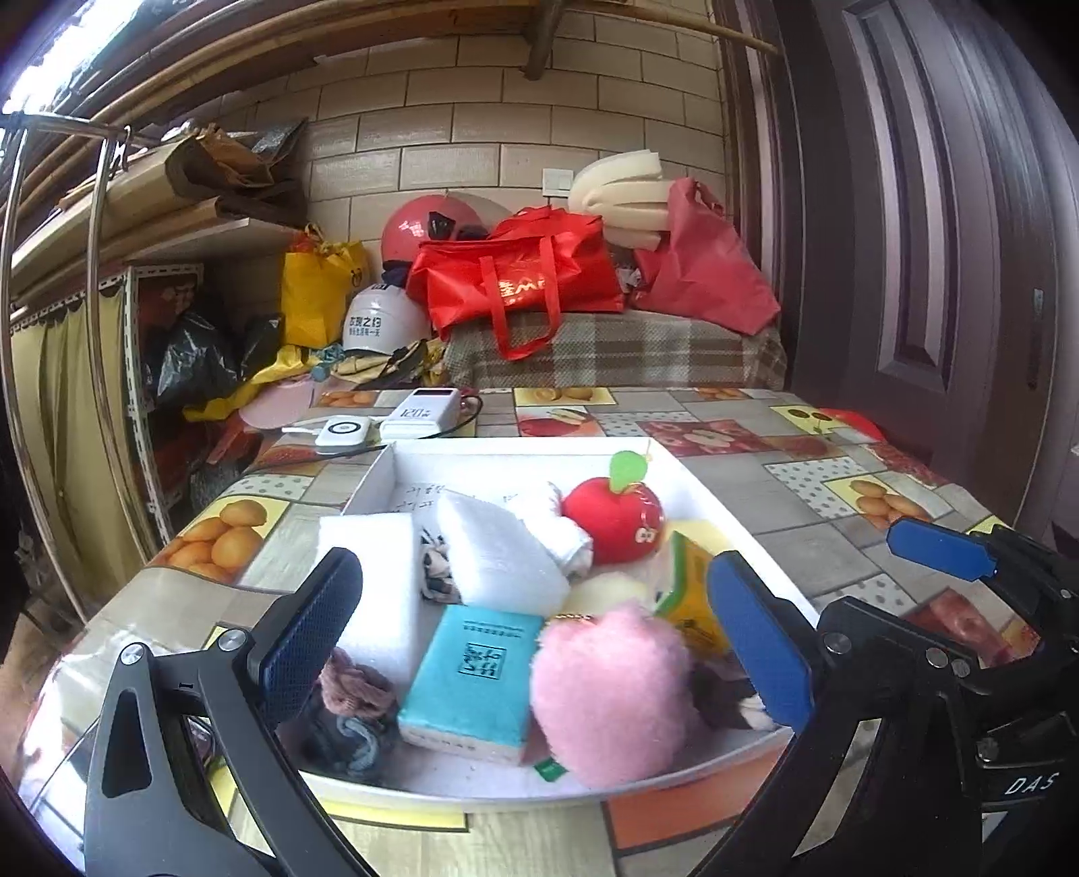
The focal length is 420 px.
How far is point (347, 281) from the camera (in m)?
0.840
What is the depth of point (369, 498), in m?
0.297
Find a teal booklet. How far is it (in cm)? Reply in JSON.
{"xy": [466, 704], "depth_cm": 13.7}
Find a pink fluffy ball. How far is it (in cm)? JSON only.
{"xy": [608, 683], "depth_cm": 12.0}
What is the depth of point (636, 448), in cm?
37.5
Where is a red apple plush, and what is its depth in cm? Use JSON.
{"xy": [616, 510], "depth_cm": 25.1}
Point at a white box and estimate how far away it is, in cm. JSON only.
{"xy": [406, 476], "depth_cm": 36.8}
